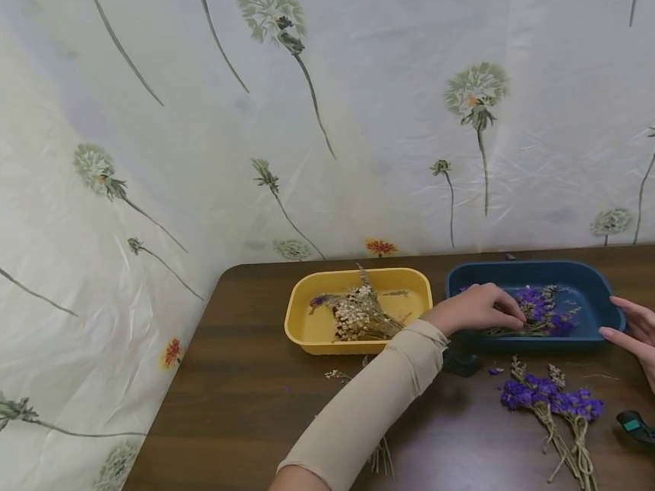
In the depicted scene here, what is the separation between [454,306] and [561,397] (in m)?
0.203

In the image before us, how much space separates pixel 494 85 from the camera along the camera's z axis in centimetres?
48.3

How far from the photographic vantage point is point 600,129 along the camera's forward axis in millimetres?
512

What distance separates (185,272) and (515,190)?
62.3cm

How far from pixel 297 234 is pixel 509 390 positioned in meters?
0.468

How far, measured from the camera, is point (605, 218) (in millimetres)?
646

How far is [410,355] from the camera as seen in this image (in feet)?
1.435

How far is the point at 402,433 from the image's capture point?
0.515 m

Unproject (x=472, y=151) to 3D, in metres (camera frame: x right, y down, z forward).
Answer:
(0.228, -0.162, 0.571)

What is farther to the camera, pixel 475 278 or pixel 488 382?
pixel 475 278

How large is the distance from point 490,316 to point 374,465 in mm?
265

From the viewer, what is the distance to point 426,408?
53.9 cm

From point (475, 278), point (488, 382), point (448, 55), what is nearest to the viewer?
point (448, 55)

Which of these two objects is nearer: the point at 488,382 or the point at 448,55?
the point at 448,55

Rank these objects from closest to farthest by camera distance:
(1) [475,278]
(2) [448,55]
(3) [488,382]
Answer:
(2) [448,55], (3) [488,382], (1) [475,278]

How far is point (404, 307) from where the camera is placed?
0.665m

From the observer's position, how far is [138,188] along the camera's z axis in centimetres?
64.7

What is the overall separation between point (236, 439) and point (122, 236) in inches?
15.19

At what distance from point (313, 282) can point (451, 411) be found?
0.328 meters

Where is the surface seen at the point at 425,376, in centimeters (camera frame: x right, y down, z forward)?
(11.8, 17.5, 44.7)

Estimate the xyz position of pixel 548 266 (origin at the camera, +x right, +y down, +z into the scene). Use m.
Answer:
(0.380, 0.041, 0.622)

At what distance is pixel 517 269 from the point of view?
654 mm

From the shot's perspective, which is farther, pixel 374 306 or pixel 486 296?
pixel 374 306
